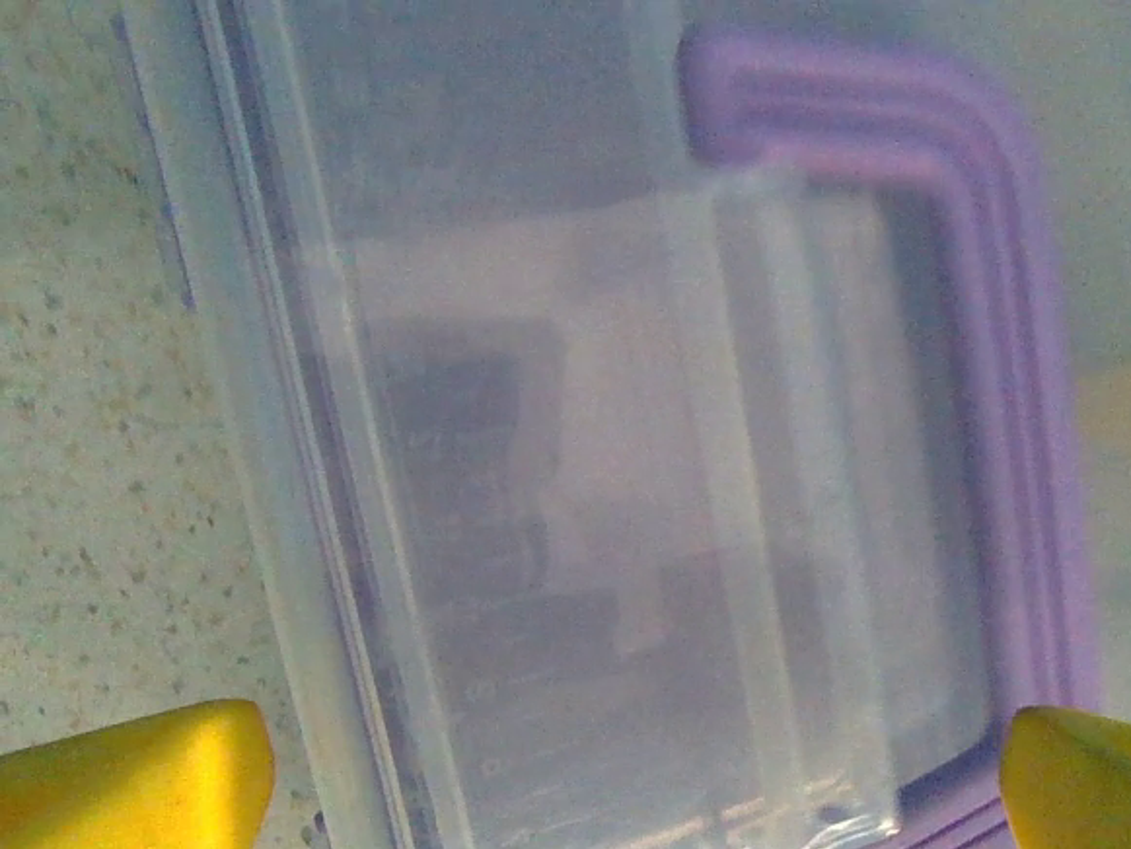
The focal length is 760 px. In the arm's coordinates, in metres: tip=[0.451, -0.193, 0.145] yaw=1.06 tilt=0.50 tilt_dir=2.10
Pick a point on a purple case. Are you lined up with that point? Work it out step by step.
Purple case: pixel (1001, 258)
Spot straight below the gripper: (518, 574)
Gap right in the image ≈ 0.160 m
Gap up in the image ≈ 0.098 m
Image right, in the arm's axes = (cos(yaw), sin(yaw)) = (cos(1.06), sin(1.06)) = (0.489, 0.872)
Image up, in the arm's axes = (-sin(yaw), cos(yaw)) = (-0.872, 0.489)
Move = gap right · image right + gap up · image up = 0.160 · (0.489, 0.872) + 0.098 · (-0.872, 0.489) = (-0.007, 0.187) m
Goal = tip + move = (0.451, -0.193) + (-0.007, 0.187) = (0.444, -0.006) m
Distance to move = √((-0.007)² + 0.187²) = 0.187 m
Lined up (within 0.02 m)? 0.187 ≥ 0.02, so no
